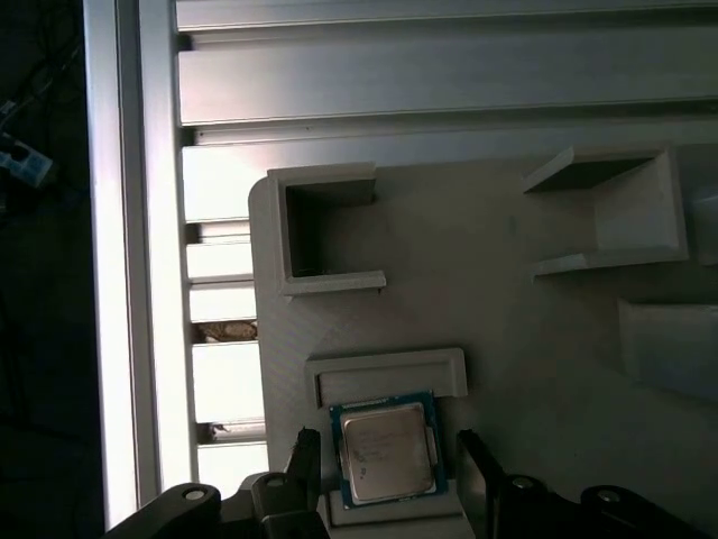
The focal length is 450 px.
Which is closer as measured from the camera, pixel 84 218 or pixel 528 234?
pixel 528 234

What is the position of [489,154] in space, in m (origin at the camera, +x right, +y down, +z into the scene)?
(0.054, -0.050, 0.182)

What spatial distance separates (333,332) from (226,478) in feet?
0.240

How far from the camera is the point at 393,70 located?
0.602 feet

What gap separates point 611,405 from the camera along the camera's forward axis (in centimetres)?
17.2

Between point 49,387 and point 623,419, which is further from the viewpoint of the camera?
point 49,387

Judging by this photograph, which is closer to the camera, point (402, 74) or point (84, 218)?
point (402, 74)

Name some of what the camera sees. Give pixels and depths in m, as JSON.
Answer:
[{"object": "cpu", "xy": [387, 451], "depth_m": 0.158}]

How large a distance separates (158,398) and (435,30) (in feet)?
0.621

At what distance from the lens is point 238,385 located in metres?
0.177

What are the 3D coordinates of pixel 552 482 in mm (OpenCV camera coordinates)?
(75, 80, 170)

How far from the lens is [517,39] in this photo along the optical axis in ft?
0.608

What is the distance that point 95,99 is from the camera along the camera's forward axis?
180 millimetres

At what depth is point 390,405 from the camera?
159mm

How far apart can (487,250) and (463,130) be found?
52 mm

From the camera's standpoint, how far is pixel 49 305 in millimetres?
989

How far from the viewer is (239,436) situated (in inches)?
6.99

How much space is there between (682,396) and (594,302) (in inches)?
2.01
